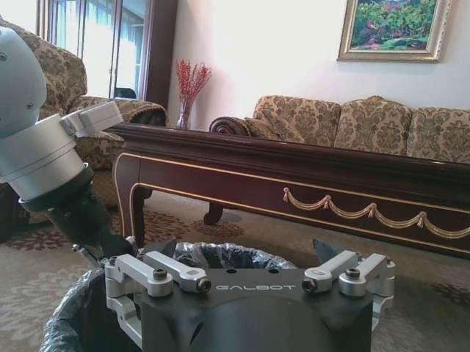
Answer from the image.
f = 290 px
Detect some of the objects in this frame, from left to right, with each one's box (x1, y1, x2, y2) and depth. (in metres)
brown patterned sofa: [0, 18, 167, 230], 1.843 m
dark wood coffee table: [112, 124, 470, 257], 0.671 m
glass vase: [176, 100, 193, 130], 3.070 m
red dried flower: [176, 59, 212, 103], 3.071 m
brown patterned sofa: [210, 96, 470, 164], 2.285 m
framed painting: [338, 0, 452, 62], 2.505 m

